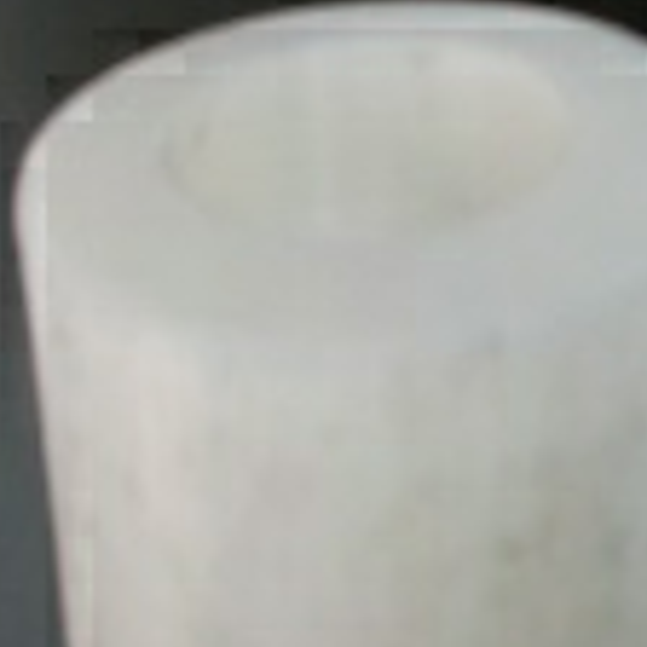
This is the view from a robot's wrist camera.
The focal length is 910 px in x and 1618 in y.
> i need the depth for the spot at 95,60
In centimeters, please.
10.3
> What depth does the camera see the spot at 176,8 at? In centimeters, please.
10.1
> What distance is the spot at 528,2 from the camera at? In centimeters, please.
9.3
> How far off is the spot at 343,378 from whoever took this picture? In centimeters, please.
4.8
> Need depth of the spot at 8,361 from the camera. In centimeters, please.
11.1
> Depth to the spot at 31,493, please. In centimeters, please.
11.4
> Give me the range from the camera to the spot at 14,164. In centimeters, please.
10.7
